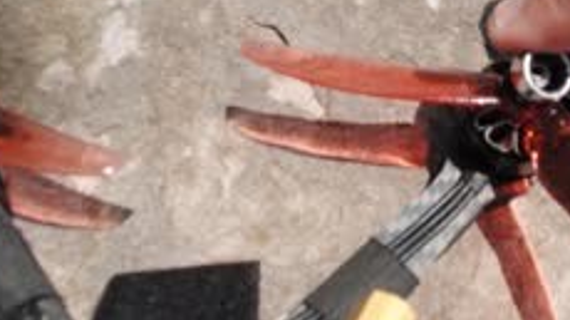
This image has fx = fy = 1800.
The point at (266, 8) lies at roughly 39 cm from the camera.
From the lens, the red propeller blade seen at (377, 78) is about 38 cm away.
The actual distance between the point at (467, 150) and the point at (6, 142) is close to 9 cm.
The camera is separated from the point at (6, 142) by 36 cm.
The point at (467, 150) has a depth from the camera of 38 cm.
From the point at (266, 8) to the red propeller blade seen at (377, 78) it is 3 cm.
